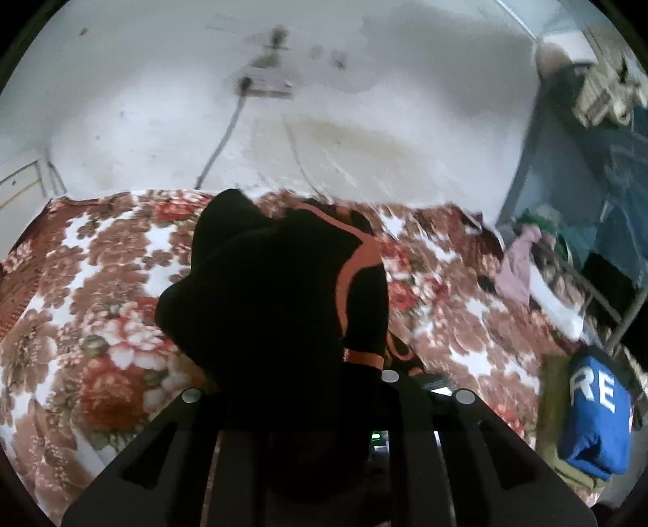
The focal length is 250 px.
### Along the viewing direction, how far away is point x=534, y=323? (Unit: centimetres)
about 64.1cm

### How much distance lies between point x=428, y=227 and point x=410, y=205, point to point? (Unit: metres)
about 0.118m

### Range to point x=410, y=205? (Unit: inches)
about 37.3in

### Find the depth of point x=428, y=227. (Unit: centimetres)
about 90.5cm

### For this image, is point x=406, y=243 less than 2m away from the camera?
yes

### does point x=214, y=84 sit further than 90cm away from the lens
no

